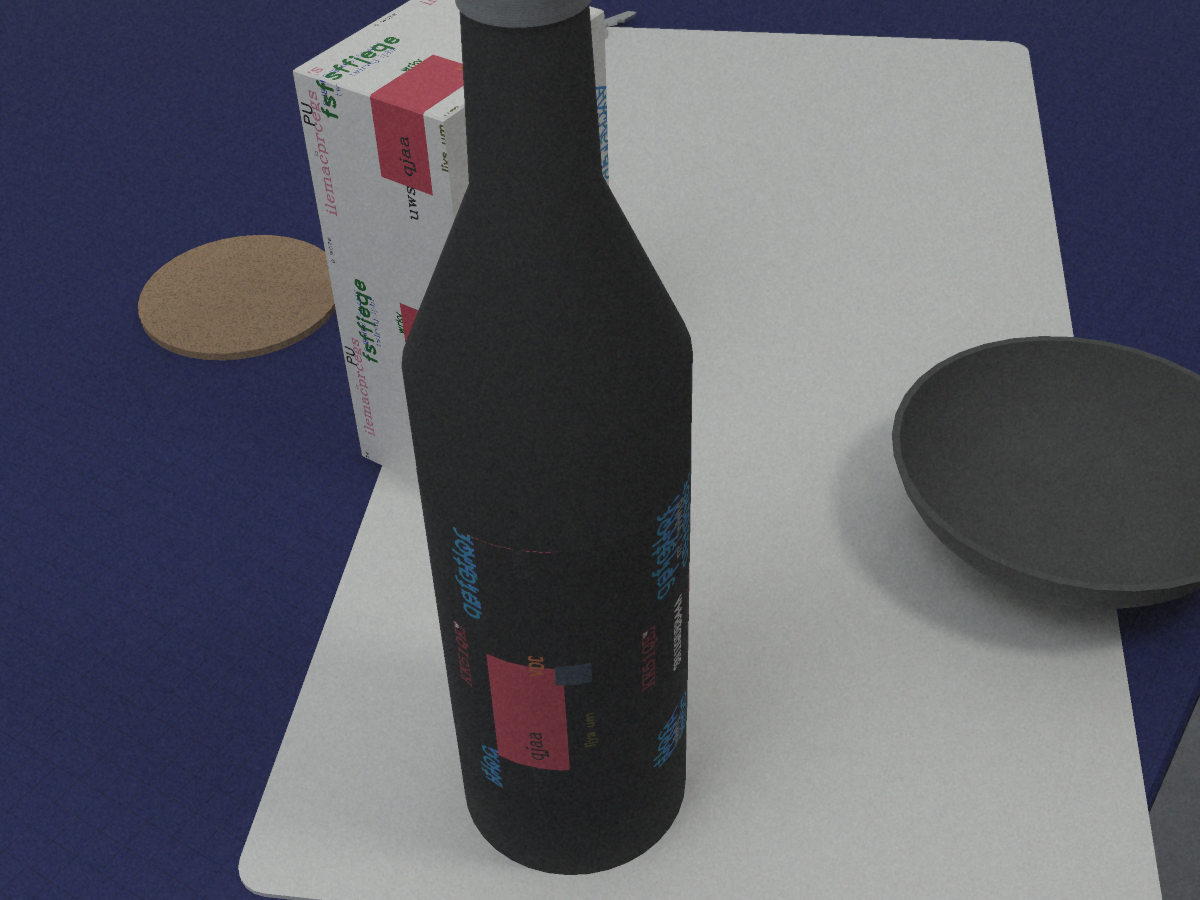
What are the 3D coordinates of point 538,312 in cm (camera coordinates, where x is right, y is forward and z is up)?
(-1.4, 35.3, 3.2)

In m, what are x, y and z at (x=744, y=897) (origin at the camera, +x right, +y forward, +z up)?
(0.046, 0.480, -0.143)

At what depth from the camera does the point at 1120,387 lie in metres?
0.620

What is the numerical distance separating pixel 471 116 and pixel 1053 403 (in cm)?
36.7

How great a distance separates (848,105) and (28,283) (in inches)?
17.89

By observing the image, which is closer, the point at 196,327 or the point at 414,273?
the point at 414,273

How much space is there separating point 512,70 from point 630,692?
0.190 meters

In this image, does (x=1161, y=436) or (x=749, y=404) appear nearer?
(x=1161, y=436)

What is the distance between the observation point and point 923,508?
55.0cm

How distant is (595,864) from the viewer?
485mm

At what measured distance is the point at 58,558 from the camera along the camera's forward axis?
1.984ft

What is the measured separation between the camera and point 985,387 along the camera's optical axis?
0.624 m

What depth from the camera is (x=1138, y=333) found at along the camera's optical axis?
694 mm

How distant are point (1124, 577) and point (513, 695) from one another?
267 millimetres

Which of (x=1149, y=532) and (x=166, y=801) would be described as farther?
(x=1149, y=532)

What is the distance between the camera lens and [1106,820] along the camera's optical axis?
1.631ft

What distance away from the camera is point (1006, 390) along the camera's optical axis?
0.626 metres
